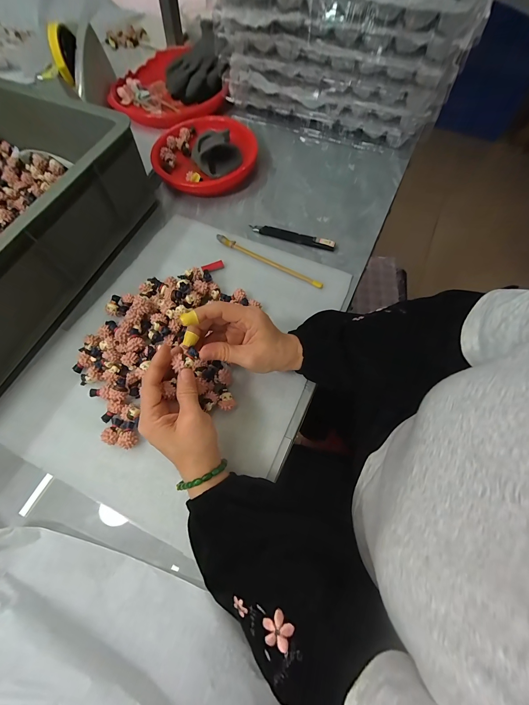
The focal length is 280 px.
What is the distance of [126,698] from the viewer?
0.751 ft

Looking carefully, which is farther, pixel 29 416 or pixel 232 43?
pixel 232 43

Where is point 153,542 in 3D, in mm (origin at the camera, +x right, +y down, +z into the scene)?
(-116, 199, 292)

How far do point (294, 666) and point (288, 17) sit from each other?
0.797m

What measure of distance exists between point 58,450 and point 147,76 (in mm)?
841

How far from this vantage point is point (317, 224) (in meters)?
0.455

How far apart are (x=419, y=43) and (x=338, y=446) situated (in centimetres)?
65.8

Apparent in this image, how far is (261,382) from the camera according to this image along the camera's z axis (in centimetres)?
35.6

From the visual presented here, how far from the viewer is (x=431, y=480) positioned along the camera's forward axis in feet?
0.736

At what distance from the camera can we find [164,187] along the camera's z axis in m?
0.498

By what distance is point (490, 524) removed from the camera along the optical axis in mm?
175

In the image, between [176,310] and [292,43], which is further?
[292,43]

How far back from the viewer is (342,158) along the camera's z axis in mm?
564

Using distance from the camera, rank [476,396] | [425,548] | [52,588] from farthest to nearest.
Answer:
[52,588], [476,396], [425,548]

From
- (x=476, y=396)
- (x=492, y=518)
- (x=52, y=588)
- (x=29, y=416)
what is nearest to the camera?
(x=492, y=518)

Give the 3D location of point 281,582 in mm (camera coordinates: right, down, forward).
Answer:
(15, 203, 245)

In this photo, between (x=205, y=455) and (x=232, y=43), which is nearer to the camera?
(x=205, y=455)

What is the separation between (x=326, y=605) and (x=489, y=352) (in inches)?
10.66

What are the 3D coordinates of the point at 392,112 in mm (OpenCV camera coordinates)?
(223, -421, 487)

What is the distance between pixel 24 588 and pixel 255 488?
24.0 cm

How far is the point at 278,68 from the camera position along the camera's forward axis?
0.498 meters

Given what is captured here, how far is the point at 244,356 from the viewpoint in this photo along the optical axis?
0.949 ft

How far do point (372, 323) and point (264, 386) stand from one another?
0.154 m
